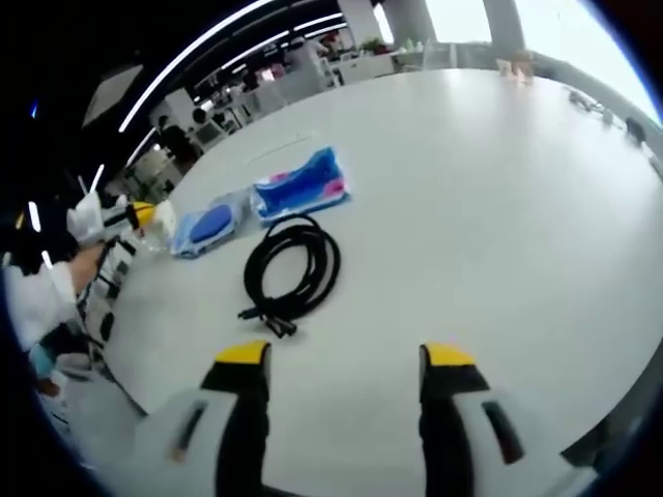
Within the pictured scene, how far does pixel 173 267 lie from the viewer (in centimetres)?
32.7

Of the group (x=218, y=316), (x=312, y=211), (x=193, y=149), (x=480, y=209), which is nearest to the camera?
(x=480, y=209)

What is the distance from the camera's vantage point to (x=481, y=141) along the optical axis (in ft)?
0.810

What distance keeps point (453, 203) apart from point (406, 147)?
14.0 cm

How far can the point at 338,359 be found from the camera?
0.489 feet

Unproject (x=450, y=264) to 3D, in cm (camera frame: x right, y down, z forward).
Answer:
(9.0, 1.1, 16.3)

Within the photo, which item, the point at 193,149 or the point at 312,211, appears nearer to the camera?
the point at 312,211

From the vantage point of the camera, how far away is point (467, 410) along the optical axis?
0.162 feet

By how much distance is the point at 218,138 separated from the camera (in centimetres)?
230.6

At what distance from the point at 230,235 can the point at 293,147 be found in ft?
0.815

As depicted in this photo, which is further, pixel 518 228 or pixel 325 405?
pixel 518 228

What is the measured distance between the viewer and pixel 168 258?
0.362 meters

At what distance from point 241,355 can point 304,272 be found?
12.6cm

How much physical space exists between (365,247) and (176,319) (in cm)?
28.6

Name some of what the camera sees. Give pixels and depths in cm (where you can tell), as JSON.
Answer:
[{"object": "blue-and-pink pack", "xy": [301, 186], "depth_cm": 28.3}, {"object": "wide white table", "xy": [498, 186], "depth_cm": 19.0}, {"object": "black cable", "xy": [290, 268]}, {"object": "clear pouch", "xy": [210, 226]}]

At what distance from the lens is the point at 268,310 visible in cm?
18.0

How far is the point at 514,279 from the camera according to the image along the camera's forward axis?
133mm

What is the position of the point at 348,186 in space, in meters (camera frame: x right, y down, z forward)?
(0.010, -0.083, 0.270)
